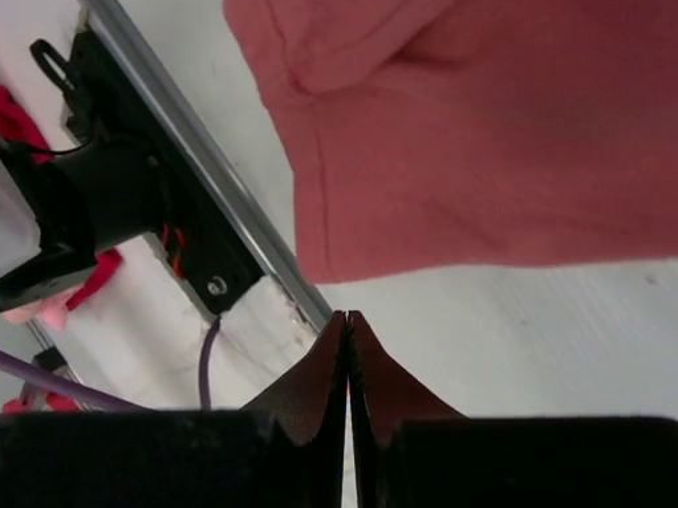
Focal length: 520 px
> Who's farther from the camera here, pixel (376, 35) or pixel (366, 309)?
Pixel (366, 309)
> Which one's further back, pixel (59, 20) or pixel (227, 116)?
Pixel (59, 20)
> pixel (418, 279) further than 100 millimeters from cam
Yes
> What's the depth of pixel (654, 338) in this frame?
178 millimeters
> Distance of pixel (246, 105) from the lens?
277 millimeters
